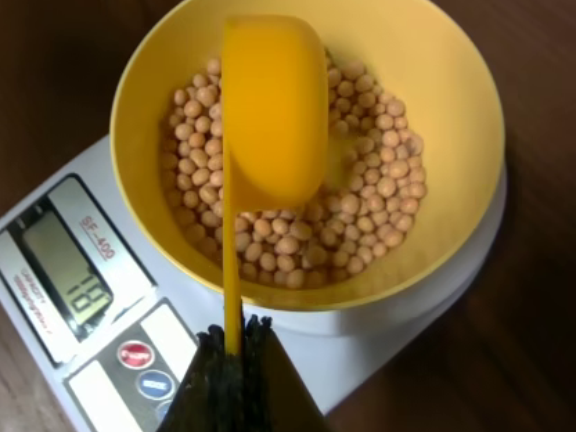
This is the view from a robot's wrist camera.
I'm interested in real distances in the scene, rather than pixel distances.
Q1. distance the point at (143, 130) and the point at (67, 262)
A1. Around 2.9in.

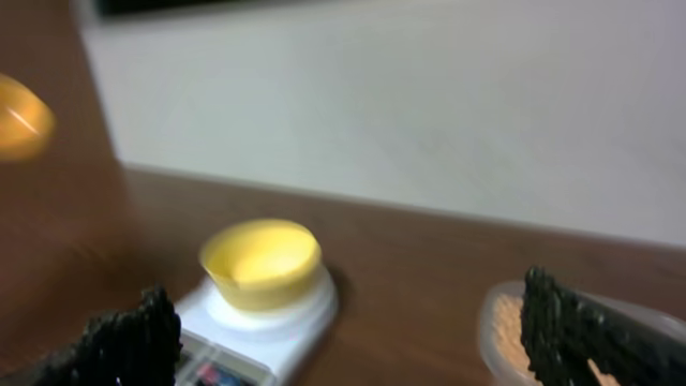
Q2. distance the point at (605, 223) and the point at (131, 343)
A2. Around 25.3in.

